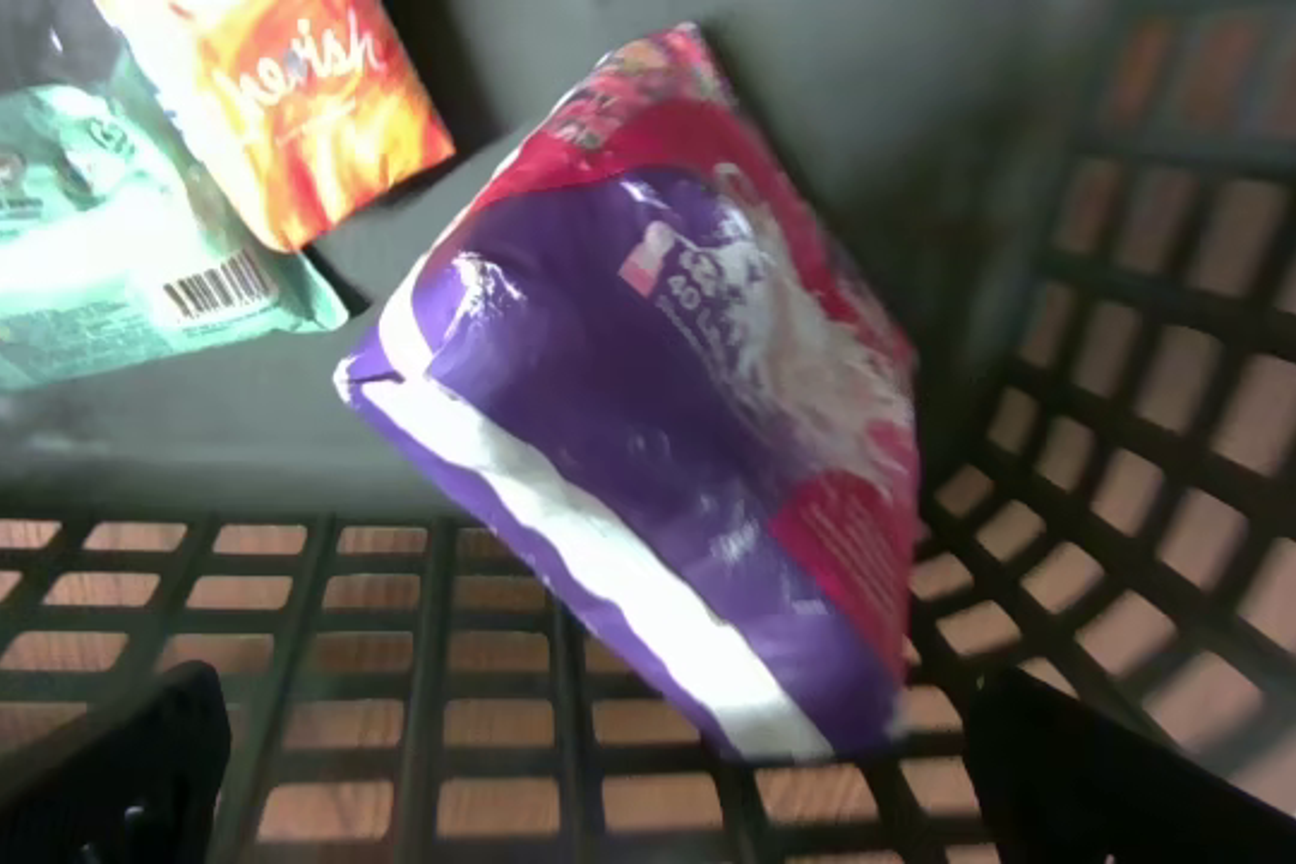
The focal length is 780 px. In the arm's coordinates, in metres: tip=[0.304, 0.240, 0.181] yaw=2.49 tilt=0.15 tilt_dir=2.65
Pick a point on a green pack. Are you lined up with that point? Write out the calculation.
Green pack: at (39, 250)
Spot straight below the gripper: (547, 509)
Gap right in the picture: about -0.114 m
Gap up in the picture: about 0.031 m
Picture right, in the arm's axes = (cos(yaw), sin(yaw)) = (cos(2.49), sin(2.49)) = (-0.795, 0.606)
Picture up, in the arm's axes = (-sin(yaw), cos(yaw)) = (-0.606, -0.795)
Move = gap right * picture right + gap up * picture up = -0.114 * (-0.795, 0.606) + 0.031 * (-0.606, -0.795) = (0.072, -0.094) m
New position = tip + move = (0.304, 0.240) + (0.072, -0.094) = (0.376, 0.146) m
Length of the move = sqrt(0.072^2 + (-0.094)^2) = 0.118 m
Lined up (within 0.02 m)? 0.118 >= 0.02, so no
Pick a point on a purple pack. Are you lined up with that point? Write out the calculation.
Purple pack: at (630, 363)
Spot straight below the gripper: (547, 509)
Gap right in the picture: about 0.015 m
Gap up in the picture: about 0.027 m
Picture right, in the arm's axes = (cos(yaw), sin(yaw)) = (cos(2.49), sin(2.49)) = (-0.795, 0.606)
Picture up, in the arm's axes = (-sin(yaw), cos(yaw)) = (-0.606, -0.795)
Move = gap right * picture right + gap up * picture up = 0.015 * (-0.795, 0.606) + 0.027 * (-0.606, -0.795) = (-0.028, -0.012) m
New position = tip + move = (0.304, 0.240) + (-0.028, -0.012) = (0.276, 0.228) m
Length of the move = sqrt((-0.028)^2 + (-0.012)^2) = 0.030 m
Lined up (within 0.02 m)? 0.030 >= 0.02, so no
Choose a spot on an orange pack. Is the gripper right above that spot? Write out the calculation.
Orange pack: at (284, 75)
Spot straight below the gripper: (547, 509)
Gap right in the picture: about -0.048 m
Gap up in the picture: about 0.070 m
Picture right, in the arm's axes = (cos(yaw), sin(yaw)) = (cos(2.49), sin(2.49)) = (-0.795, 0.606)
Picture up, in the arm's axes = (-sin(yaw), cos(yaw)) = (-0.606, -0.795)
Move = gap right * picture right + gap up * picture up = -0.048 * (-0.795, 0.606) + 0.070 * (-0.606, -0.795) = (-0.004, -0.085) m
New position = tip + move = (0.304, 0.240) + (-0.004, -0.085) = (0.300, 0.155) m
Length of the move = sqrt((-0.004)^2 + (-0.085)^2) = 0.085 m
Lined up (within 0.02 m)? 0.085 >= 0.02, so no
